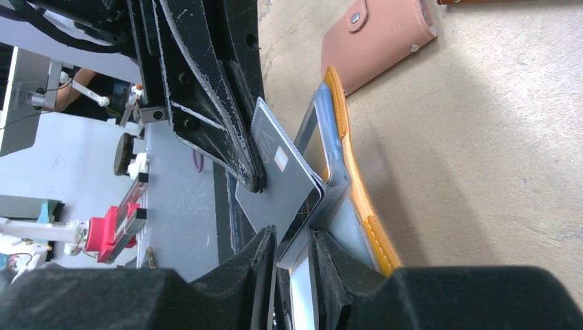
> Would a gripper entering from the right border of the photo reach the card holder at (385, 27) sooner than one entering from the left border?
Yes
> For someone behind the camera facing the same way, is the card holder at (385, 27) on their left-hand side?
No
